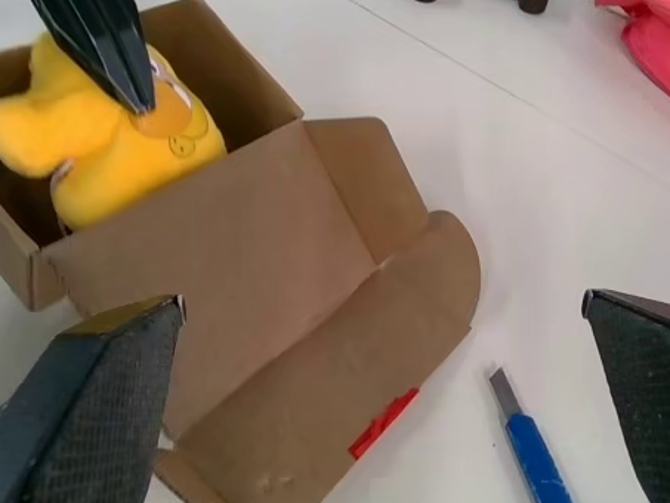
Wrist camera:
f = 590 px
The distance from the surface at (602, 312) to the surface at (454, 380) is 173mm.
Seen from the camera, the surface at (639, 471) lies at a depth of 82mm.
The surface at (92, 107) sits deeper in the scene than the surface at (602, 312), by 129mm.
